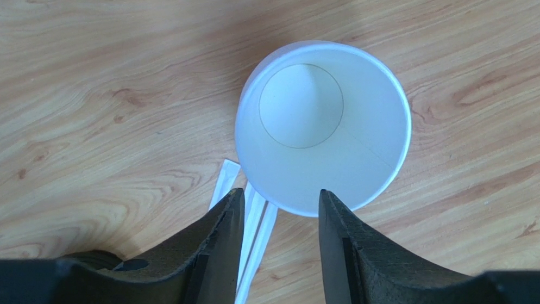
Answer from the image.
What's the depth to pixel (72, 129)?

About 298 mm

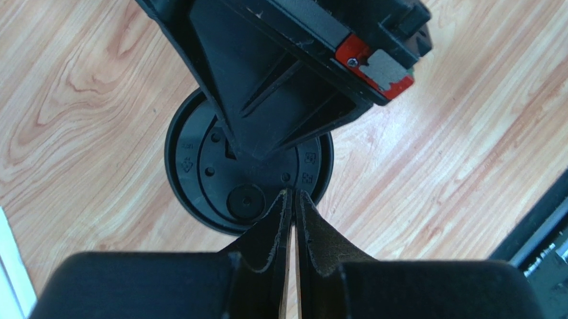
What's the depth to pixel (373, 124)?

About 258 mm

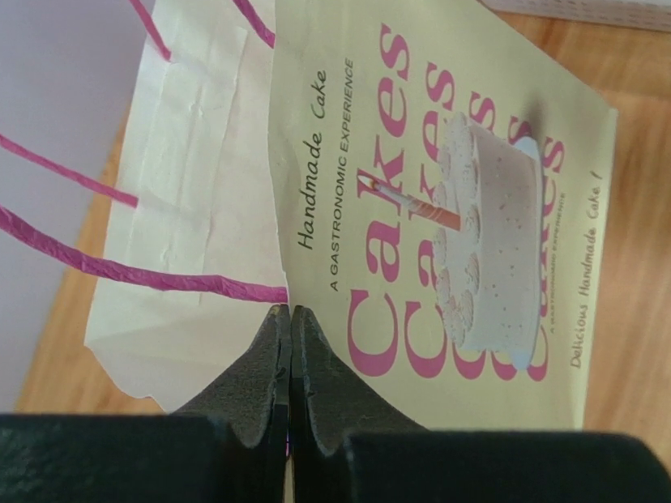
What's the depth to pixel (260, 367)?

About 96 mm

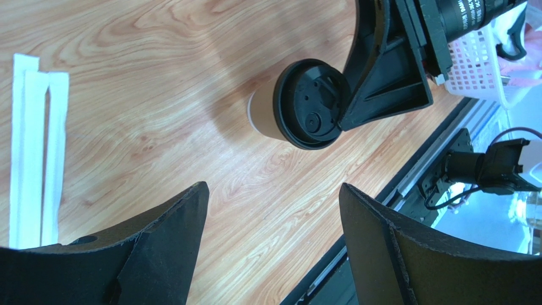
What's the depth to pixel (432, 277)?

About 61 mm

